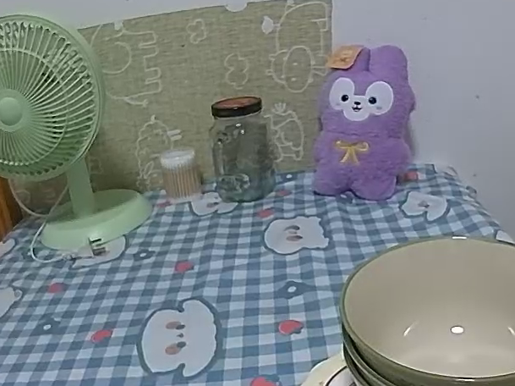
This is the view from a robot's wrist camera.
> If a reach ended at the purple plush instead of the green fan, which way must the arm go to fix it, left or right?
Left.
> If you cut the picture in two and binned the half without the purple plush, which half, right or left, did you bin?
Left.
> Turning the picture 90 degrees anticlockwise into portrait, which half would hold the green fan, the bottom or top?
Bottom.
